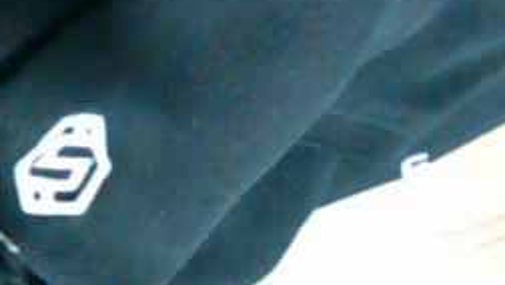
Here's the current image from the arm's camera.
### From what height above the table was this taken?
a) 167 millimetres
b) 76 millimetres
a

